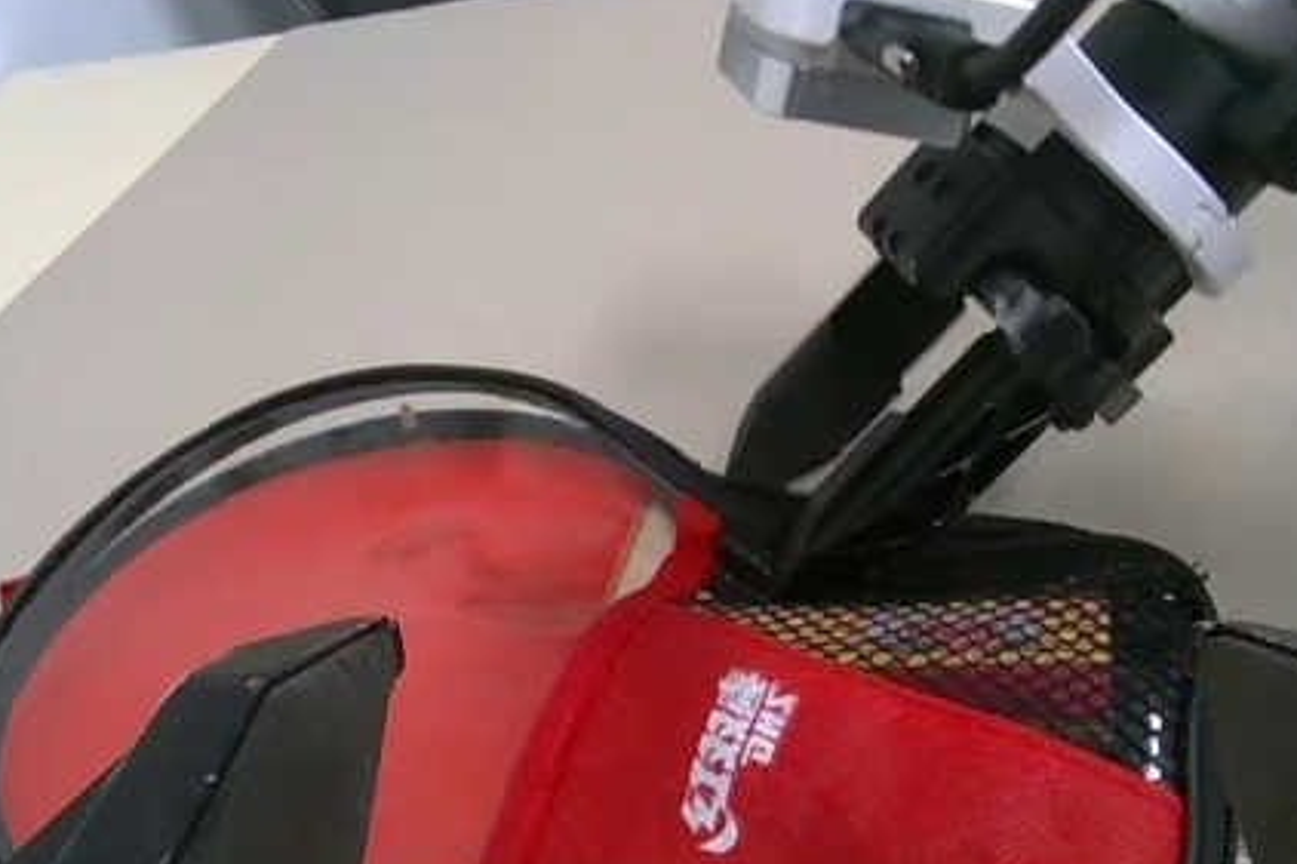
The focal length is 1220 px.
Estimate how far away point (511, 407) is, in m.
0.34
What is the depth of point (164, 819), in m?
0.07
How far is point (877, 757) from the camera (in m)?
0.22
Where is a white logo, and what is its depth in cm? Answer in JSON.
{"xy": [751, 711], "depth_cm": 22.9}
